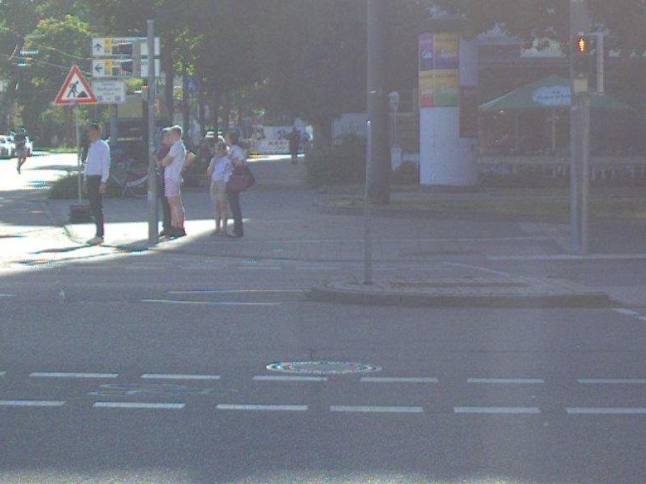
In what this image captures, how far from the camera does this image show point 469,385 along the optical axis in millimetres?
18001

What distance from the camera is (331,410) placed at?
16385 millimetres

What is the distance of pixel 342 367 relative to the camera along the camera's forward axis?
19.1 metres

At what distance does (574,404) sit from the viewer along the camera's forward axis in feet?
55.3

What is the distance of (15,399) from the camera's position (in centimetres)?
1667

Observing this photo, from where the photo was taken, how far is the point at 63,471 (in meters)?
13.3

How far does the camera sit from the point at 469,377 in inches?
730

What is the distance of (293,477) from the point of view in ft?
43.4
